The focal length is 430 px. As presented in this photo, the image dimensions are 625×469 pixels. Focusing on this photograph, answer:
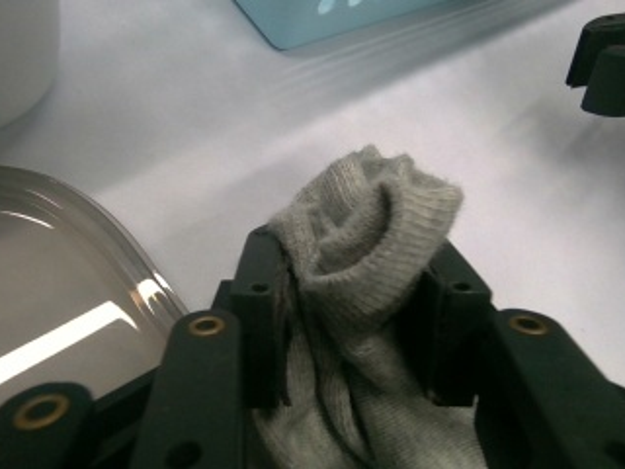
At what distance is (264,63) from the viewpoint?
147mm

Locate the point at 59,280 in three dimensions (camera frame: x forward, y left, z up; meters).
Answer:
(0.093, 0.057, -0.010)

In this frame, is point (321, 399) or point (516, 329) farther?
point (321, 399)

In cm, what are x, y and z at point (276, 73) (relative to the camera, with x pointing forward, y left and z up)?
(14.8, 1.3, 5.6)

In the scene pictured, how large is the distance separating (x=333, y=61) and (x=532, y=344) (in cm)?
13.0

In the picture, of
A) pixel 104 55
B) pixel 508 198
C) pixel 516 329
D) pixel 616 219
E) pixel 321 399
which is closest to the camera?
pixel 516 329

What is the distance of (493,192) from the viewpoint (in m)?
0.17

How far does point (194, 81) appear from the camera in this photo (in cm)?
13.3

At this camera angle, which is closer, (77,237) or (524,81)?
(77,237)

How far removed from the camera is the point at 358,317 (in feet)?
0.27

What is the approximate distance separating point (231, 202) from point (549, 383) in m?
0.09

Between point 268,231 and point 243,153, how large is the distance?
4.4 cm

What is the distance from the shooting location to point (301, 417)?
3.37 inches

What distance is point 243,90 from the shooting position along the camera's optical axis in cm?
13.8

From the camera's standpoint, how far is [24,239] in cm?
9.3

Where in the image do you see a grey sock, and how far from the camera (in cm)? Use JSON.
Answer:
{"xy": [364, 243], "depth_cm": 8.3}

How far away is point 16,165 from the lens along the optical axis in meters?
0.10

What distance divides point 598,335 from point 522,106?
0.11 meters
